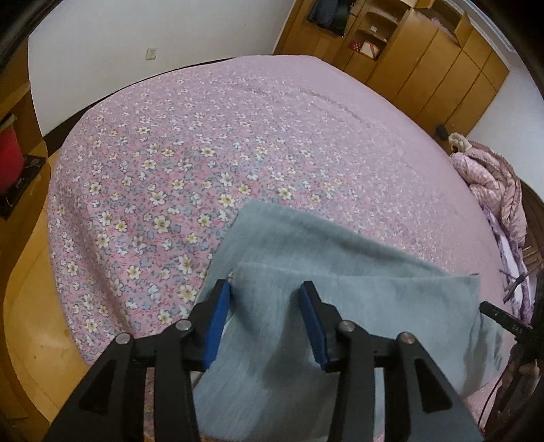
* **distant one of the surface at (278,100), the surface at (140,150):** the surface at (278,100)
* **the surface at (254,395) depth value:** 9 centimetres
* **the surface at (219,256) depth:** 12 centimetres
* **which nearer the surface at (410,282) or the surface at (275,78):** the surface at (410,282)
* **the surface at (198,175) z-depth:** 14 centimetres
